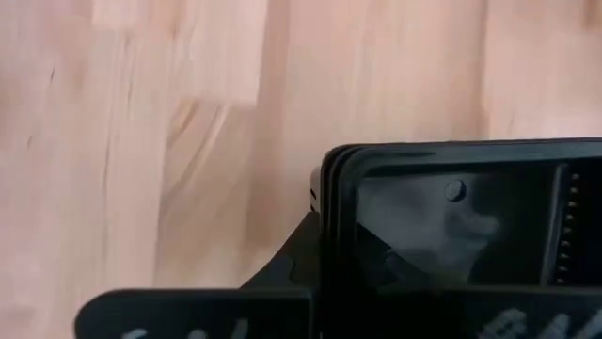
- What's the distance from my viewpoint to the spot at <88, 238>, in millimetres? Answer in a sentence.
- The depth is 149 millimetres.
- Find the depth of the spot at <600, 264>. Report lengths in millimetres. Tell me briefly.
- 145 millimetres, roughly.
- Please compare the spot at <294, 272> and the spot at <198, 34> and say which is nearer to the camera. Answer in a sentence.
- That would be the spot at <294, 272>.
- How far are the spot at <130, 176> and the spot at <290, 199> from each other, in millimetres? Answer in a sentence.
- It's about 82 millimetres.
